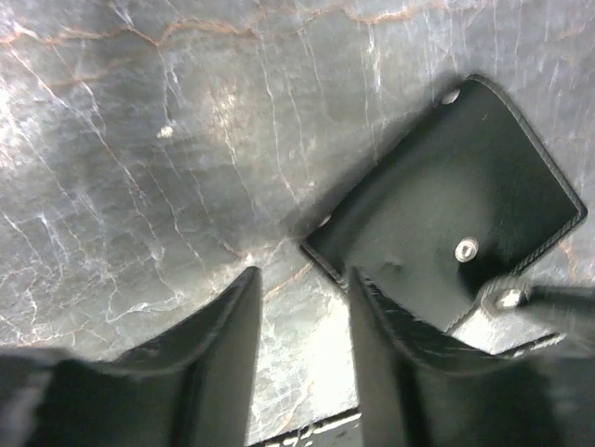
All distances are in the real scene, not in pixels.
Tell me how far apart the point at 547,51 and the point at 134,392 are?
22.5cm

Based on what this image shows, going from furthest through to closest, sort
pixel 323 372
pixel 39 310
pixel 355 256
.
1. pixel 323 372
2. pixel 355 256
3. pixel 39 310

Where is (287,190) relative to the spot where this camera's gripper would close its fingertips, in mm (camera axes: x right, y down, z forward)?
(-6, -32, 7)

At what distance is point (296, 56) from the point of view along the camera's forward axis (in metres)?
0.14

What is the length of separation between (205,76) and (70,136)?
44 mm

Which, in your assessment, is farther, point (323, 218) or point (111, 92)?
point (323, 218)

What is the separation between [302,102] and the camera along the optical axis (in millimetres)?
145

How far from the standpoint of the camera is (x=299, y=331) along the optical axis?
0.19 metres

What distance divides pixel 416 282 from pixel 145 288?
106 millimetres

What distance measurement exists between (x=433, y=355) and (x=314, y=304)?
0.388ft

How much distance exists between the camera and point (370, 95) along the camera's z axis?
15.6cm

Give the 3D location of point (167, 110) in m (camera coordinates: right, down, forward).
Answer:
(-0.040, -0.035, 0.126)

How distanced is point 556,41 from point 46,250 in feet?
0.77

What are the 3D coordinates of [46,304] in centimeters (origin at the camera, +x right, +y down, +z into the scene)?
(-8.2, 2.6, 13.3)

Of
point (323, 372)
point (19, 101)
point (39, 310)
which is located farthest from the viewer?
point (323, 372)

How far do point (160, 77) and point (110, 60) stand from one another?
0.046ft

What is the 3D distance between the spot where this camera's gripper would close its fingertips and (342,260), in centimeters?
1.9

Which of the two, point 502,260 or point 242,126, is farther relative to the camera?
point 502,260

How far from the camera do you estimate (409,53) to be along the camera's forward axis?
156 millimetres

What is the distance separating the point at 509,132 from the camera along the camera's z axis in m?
0.16

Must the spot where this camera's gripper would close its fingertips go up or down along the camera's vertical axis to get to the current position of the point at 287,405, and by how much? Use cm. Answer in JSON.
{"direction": "down", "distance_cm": 7.5}

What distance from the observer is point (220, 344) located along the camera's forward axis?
81 millimetres

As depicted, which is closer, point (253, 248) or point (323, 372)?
point (253, 248)

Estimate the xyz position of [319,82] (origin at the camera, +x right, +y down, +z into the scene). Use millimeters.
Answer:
(8, -51, 145)

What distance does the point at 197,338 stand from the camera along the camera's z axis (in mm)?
84

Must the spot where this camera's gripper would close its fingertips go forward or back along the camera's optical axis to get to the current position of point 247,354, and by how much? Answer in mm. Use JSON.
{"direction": "back", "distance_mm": 40}

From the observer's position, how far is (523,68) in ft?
0.61
